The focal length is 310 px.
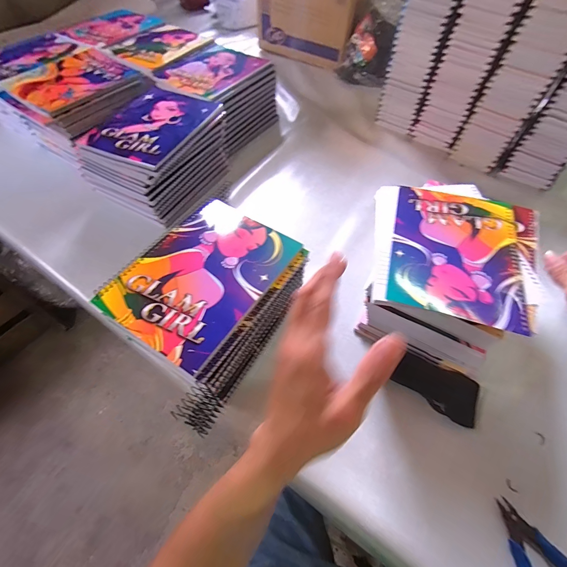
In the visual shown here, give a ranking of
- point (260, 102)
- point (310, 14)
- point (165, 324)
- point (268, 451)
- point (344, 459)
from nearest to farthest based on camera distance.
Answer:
1. point (268, 451)
2. point (165, 324)
3. point (344, 459)
4. point (260, 102)
5. point (310, 14)

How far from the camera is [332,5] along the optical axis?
74.8 cm

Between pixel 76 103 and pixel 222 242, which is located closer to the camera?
pixel 222 242

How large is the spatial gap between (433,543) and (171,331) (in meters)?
0.336

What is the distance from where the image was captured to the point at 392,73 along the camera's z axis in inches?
25.27

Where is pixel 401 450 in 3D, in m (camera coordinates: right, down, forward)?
(0.136, 0.192, 0.353)

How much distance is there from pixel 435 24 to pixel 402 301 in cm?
55.8

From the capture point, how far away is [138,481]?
973 millimetres

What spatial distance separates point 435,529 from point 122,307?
1.286 ft

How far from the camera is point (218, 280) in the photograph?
34.1cm

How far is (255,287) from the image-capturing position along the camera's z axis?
340 millimetres

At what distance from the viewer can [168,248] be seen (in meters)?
0.361

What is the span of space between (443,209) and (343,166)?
0.291 m

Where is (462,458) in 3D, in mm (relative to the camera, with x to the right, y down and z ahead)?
(204, 199, 349)

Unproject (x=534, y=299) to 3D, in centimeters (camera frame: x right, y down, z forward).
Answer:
(27.5, 1.7, 33.6)

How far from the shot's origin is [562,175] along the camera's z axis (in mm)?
583

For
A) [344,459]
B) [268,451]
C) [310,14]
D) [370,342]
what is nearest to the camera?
[268,451]

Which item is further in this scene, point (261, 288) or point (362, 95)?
point (362, 95)

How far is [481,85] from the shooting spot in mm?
564

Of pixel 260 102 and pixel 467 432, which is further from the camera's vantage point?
pixel 260 102

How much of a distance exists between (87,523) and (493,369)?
1.178 metres

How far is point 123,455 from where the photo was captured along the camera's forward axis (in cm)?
101.4

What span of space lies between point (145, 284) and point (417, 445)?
1.179 feet
